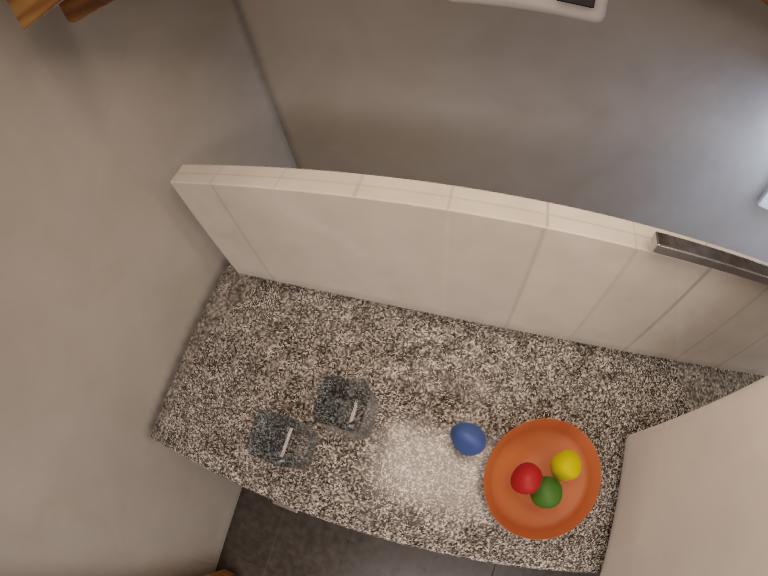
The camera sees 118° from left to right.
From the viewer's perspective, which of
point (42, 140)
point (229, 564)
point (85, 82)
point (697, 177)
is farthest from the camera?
point (229, 564)

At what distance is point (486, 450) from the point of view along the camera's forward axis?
1.02m

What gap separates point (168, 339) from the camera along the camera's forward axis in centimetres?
123.6

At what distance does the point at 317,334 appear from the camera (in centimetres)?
128.0

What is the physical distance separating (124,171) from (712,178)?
7.232 feet

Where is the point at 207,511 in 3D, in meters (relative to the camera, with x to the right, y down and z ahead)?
(-0.920, 1.165, 1.558)

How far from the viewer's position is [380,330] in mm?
1261

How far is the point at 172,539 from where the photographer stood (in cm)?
127.8

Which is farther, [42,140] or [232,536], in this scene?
[232,536]

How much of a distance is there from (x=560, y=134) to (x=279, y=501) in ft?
5.45

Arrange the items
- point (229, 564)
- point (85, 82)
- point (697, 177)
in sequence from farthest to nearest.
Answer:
point (229, 564)
point (697, 177)
point (85, 82)

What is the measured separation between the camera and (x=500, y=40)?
103.6 cm

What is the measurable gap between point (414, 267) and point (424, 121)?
2.506 feet

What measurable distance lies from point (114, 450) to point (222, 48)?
1.53 metres

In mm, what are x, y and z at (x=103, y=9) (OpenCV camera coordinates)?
(-774, -769, 616)

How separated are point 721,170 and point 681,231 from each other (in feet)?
1.41

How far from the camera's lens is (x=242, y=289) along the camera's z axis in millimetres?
1414

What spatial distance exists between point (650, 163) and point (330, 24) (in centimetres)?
138.4

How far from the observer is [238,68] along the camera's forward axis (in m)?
1.26

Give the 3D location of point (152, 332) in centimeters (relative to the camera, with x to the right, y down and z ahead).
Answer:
(-82.4, 15.8, 115.0)

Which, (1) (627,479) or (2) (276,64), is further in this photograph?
(2) (276,64)

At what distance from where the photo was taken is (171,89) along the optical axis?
3.218 ft

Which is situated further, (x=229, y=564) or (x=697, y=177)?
(x=229, y=564)
